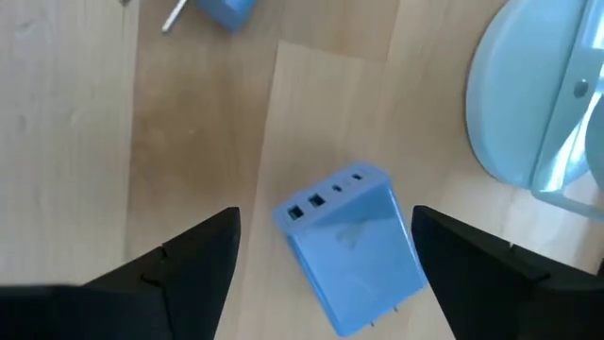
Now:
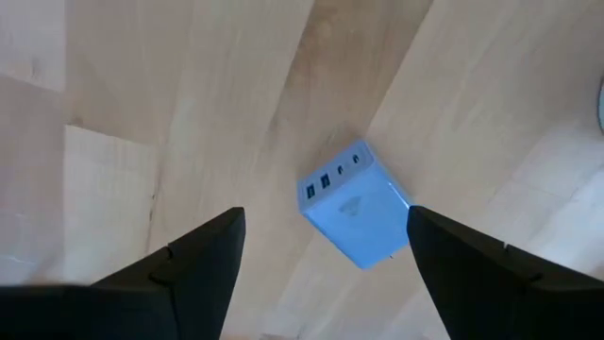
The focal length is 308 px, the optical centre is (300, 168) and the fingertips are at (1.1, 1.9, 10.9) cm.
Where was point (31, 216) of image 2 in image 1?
out of view
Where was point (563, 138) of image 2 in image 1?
[462, 187]
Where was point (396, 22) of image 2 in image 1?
[239, 111]
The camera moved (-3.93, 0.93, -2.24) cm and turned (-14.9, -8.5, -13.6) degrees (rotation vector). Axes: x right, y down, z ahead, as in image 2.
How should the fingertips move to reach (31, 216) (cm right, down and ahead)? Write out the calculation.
Match in image 1: out of view, so can't triangulate
Estimated depth ≈ 17.1 cm
Right of the camera ≈ -15.1 cm
Down from the camera ≈ 2.7 cm
From the fingertips = (right, down, depth) - fingertips = (-15.1, 2.7, 17.1) - (1.1, 1.9, 10.9) = (-16.2, 0.8, 6.2) cm
Would the fingertips close on that exact spot? no
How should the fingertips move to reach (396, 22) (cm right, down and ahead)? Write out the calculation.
Match in image 1: (239, 111)
Lens distortion: small
With the camera's turn undone = (239, 111) rotated by (14.9, 8.5, 13.6) degrees = (308, 15)
Disparity in x = 308 - 396 = -88 px
Pixels from centre = 308 - 300 = 8 px
Depth = (focal length · move right - pixels from centre · move ahead) / disparity = (308 · (-3.93) - 8 · (-2.24)) / (-88) = (-1210.44 - (-17.92)) / (-88) = -1192.52 / (-88) = 13.6 cm
Right of the camera = (x - centre x) · depth / focal length = (396 - 300) · 13.6 / 308 = 4.2 cm
Down from the camera = (y - centre y) · depth / focal length = (22 - 168) · 13.6 / 308 = -6.4 cm
From the fingertips = (right, down, depth) - fingertips = (4.2, -6.4, 13.6) - (1.1, 1.9, 10.9) = (3.1, -8.3, 2.7) cm
Would the fingertips close on that exact spot? no
